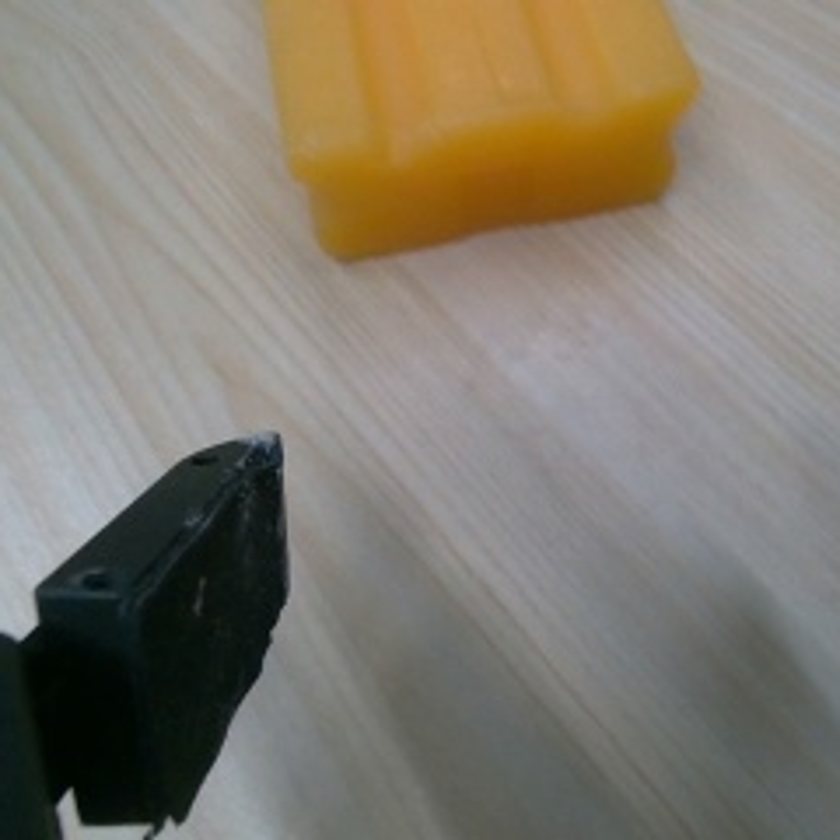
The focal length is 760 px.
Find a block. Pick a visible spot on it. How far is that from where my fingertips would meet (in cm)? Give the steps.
Where the fingertips would meet: at (559, 463), depth ≈ 11.2 cm
Block: at (481, 113), depth ≈ 12.7 cm
Ahead = object depth - fingertip depth = 12.7 - 11.2 = 1.5 cm
Right of the fingertips ≈ -1.2 cm
Down from the fingertips ≈ -5.8 cm
Total distance = √(ahead² + right² + down²) = √(1.5² + (-1.2)² + (-5.8)²) = 6.1 cm
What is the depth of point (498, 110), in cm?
12.8
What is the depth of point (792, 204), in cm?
15.3
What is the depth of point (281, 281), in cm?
15.0
